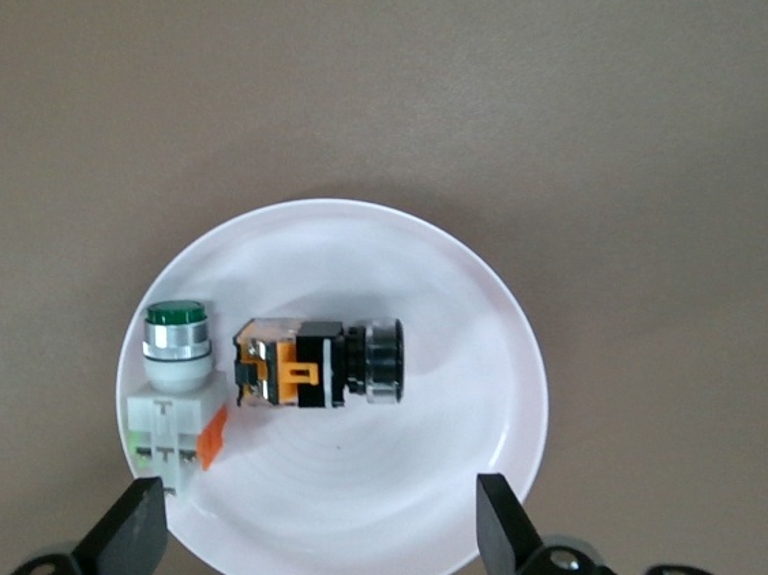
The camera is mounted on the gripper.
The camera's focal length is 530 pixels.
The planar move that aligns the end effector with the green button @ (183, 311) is 5.8 cm to the left and 4.6 cm up.
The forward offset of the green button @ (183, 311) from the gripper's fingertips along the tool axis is 5.6 cm.
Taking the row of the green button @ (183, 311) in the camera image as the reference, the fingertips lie below it.
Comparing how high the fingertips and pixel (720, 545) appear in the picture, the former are higher.
